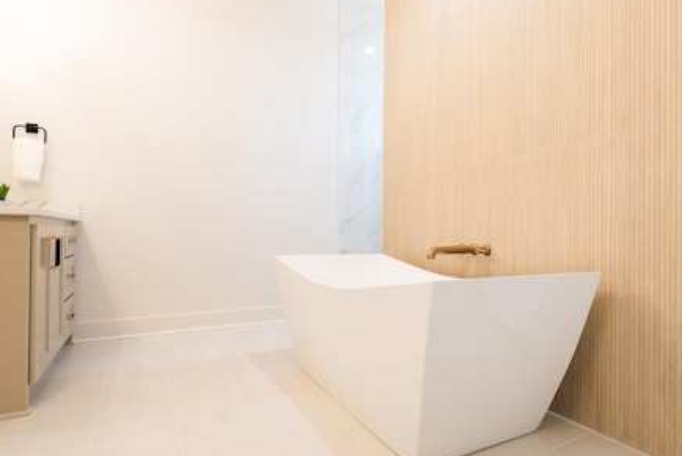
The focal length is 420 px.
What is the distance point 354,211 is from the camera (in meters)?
3.58

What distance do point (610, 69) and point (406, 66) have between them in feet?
4.46

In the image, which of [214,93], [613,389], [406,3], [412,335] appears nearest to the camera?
[412,335]

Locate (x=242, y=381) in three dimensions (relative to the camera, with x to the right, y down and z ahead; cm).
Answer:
(-45, 72, 206)

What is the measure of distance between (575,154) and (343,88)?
239 cm

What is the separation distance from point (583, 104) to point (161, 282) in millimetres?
2801

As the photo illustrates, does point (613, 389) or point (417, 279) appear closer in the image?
point (613, 389)

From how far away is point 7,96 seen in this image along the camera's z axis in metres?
2.73

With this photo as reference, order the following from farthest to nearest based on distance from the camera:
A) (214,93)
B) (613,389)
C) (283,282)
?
(214,93) > (283,282) > (613,389)

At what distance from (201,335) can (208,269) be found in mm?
477

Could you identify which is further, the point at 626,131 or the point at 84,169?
the point at 84,169

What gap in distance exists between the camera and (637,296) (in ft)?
4.17

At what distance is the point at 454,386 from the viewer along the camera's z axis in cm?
117

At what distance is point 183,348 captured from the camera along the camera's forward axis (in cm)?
266

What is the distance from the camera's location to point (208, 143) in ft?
10.4

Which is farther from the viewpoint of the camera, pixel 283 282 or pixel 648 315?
pixel 283 282

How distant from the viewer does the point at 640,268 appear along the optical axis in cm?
126

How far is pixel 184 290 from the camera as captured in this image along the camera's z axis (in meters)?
3.12

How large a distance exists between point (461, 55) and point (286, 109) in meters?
1.66

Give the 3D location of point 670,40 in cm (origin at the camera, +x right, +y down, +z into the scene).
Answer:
(103, -58, 117)

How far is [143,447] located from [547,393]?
1357 mm

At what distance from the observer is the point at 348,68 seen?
3.52 meters

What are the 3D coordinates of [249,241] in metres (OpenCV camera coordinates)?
(-0.68, 0.10, 3.29)
